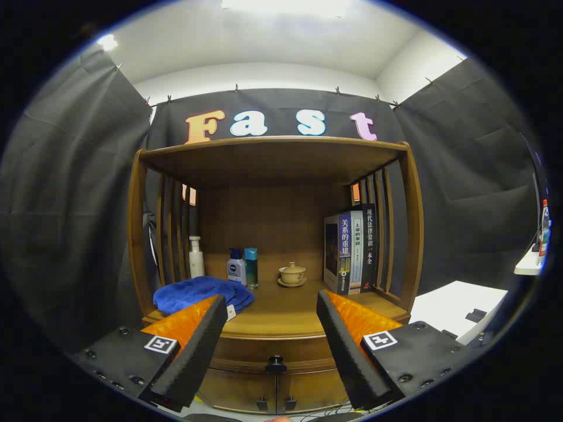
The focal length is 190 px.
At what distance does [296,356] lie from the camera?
26.4 cm

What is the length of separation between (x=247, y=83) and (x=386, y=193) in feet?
5.489

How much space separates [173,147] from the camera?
32.9cm

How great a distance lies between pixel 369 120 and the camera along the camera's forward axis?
1.361 meters

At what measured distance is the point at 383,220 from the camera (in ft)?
1.525

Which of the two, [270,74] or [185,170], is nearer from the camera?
[185,170]

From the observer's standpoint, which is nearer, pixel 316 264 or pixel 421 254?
pixel 421 254

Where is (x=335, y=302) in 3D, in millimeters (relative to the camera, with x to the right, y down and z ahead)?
(40, 76, 121)

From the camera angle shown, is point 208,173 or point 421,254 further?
point 208,173

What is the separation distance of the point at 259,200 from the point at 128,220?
1.523 feet

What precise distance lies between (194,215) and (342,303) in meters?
0.638

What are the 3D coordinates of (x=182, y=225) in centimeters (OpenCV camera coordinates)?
(-29.8, 5.0, 52.4)

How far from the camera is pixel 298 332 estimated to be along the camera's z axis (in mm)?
292

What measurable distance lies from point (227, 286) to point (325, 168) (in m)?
0.416

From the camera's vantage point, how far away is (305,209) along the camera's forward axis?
693 mm

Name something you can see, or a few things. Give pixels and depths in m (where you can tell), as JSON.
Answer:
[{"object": "white table", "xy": [454, 305]}, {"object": "shelf roof", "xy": [272, 153], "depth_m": 0.396}, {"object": "countertop", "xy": [279, 316], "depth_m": 0.364}, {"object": "white pump bottle", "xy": [195, 258], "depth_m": 0.536}, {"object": "lidded teacup", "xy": [292, 274], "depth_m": 0.551}, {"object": "blue towel", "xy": [202, 293], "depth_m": 0.348}]

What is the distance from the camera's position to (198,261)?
0.538m

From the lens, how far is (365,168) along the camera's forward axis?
48.6 cm
